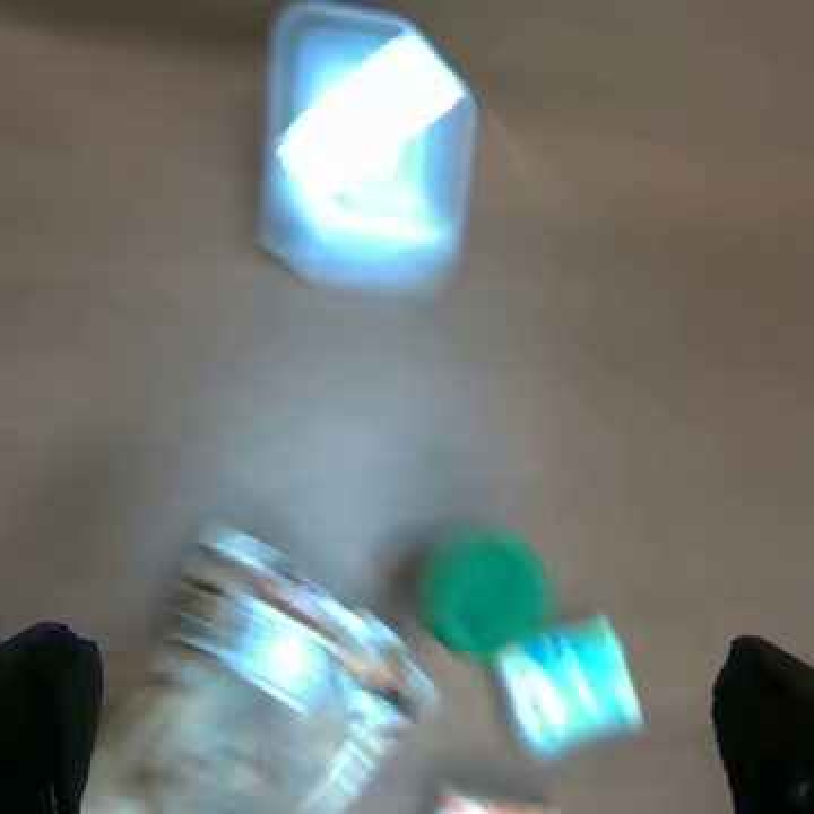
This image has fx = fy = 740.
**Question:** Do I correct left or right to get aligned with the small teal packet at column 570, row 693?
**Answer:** The side of the gripper that the small teal packet at column 570, row 693 is on is the right.

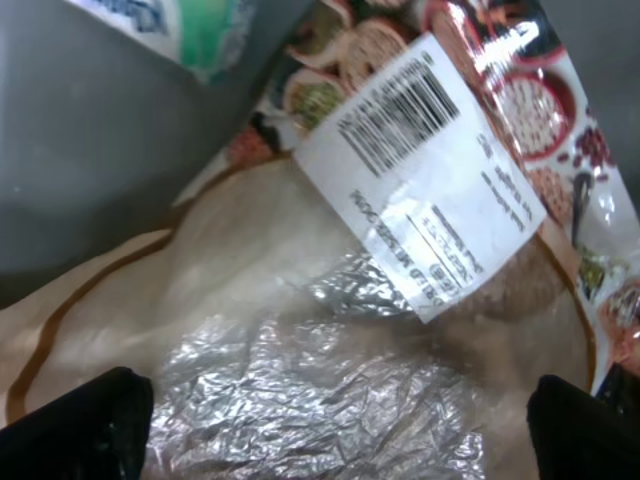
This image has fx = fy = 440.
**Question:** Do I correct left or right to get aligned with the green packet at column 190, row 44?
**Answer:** The side of the gripper that the green packet at column 190, row 44 is on is the left.

